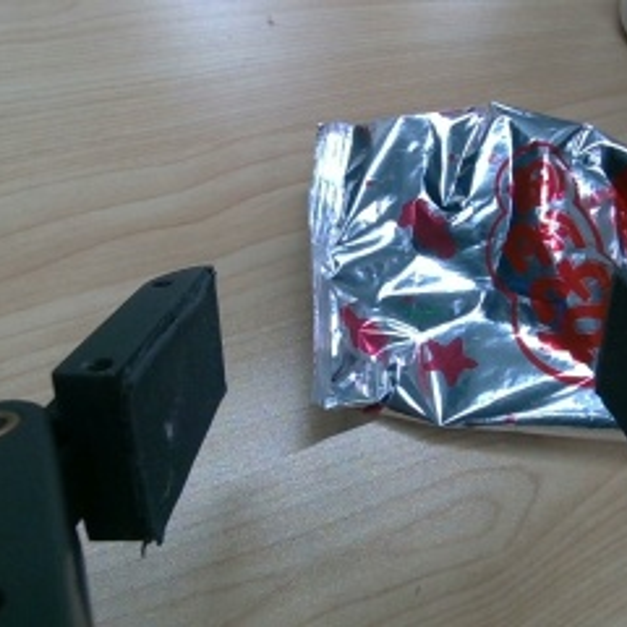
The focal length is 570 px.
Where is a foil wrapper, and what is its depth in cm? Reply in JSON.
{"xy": [484, 205], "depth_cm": 16.7}
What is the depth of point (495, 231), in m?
0.165
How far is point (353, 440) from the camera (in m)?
0.149
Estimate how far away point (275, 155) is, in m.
0.200
